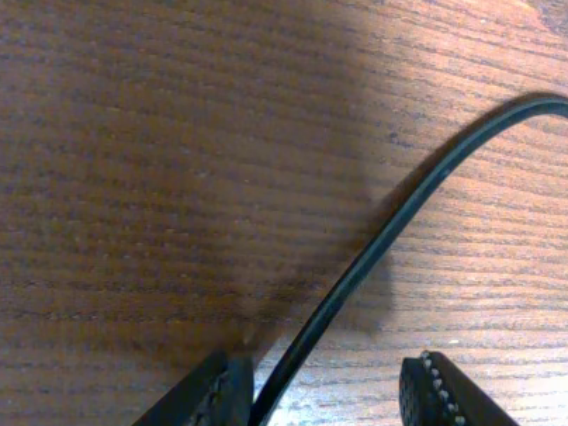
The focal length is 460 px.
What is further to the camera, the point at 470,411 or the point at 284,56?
the point at 284,56

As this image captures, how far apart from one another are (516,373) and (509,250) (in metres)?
0.04

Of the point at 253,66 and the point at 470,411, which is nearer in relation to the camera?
the point at 470,411

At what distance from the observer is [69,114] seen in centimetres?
8.6

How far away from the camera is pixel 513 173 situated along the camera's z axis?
0.12 m

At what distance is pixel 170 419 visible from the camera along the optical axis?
67 millimetres

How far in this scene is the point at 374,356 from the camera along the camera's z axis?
4.30 inches

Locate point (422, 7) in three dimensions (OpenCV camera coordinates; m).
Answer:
(0.032, -0.047, 0.102)

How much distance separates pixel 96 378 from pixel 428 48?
100 mm

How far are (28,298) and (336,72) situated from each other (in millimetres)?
75

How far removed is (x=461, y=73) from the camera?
10.7cm

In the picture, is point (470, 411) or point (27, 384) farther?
point (27, 384)

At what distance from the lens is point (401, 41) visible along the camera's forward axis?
0.10 metres

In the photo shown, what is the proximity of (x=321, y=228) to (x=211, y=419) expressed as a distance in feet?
0.14

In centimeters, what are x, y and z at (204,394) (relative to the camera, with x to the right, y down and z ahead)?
(-1.3, 3.0, 7.7)

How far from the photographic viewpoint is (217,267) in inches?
3.78

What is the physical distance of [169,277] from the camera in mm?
94

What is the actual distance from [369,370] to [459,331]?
2.7cm

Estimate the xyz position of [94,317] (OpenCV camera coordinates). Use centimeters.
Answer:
(-3.6, 2.0, 9.1)

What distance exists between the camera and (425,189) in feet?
0.35
